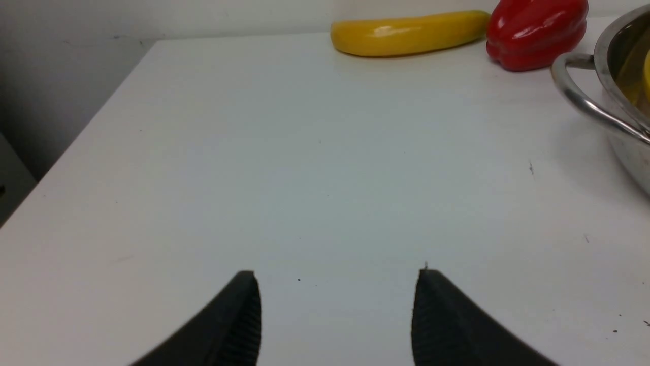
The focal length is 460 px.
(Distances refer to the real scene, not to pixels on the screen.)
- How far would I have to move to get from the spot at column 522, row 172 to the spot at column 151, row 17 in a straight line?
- Around 47 centimeters.
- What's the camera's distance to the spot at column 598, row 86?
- That's 37 centimeters.
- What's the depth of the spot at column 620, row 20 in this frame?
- The spot at column 620, row 20 sits about 34 centimeters away.
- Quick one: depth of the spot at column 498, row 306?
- The spot at column 498, row 306 sits about 26 centimeters away.
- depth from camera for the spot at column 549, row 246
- The spot at column 549, row 246 sits about 29 centimeters away.
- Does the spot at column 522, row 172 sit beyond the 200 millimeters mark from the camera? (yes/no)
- Yes
